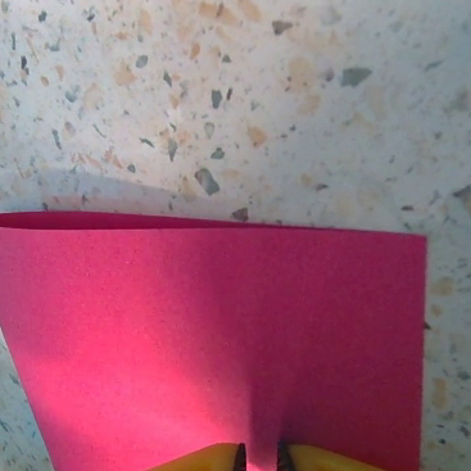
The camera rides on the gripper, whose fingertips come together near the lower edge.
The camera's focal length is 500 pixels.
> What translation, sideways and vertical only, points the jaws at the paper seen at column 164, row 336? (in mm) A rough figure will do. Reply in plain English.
Getting the TCP in line with the paper takes 19 mm left and 21 mm up.
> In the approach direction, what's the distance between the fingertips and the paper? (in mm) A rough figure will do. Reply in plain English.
Along the tool axis, the paper sits beyond the tool tip by 12 mm.
